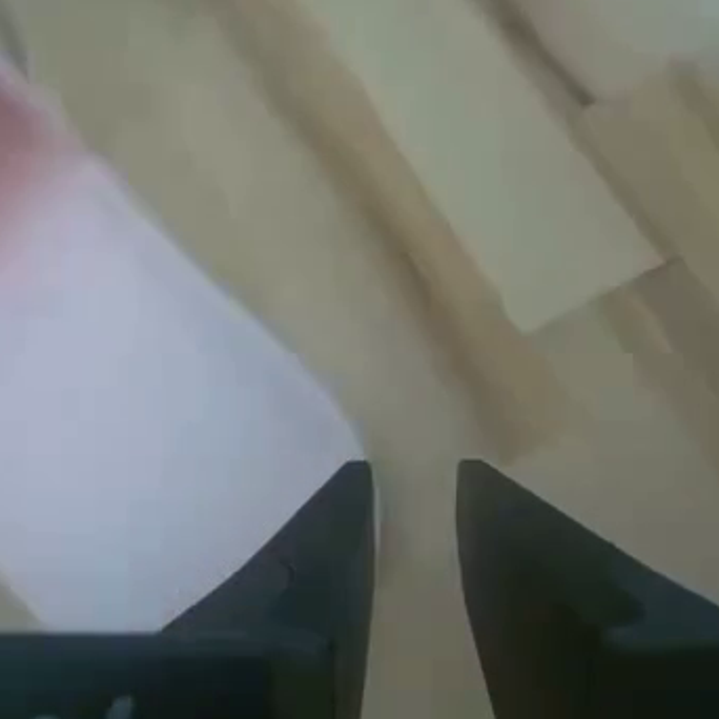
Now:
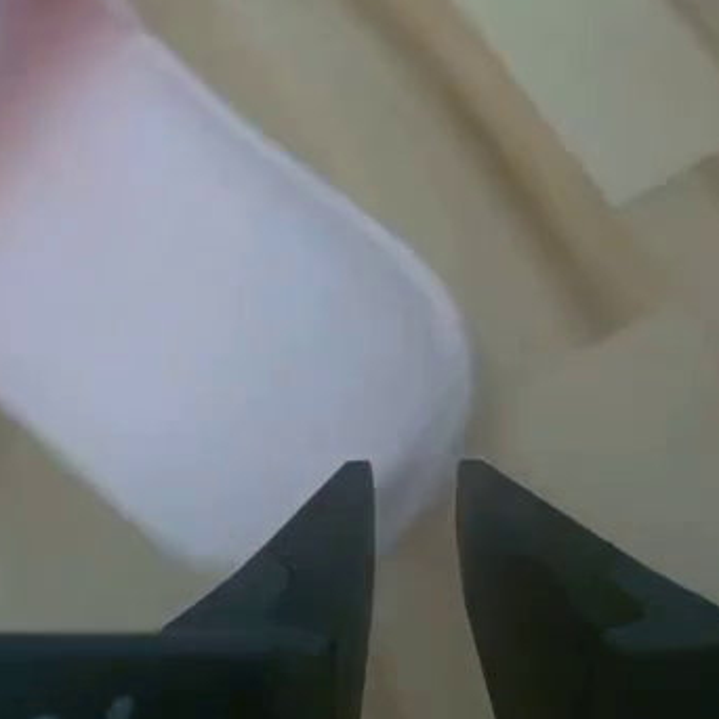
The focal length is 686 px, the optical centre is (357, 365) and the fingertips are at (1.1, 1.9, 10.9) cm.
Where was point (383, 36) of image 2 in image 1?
[324, 165]
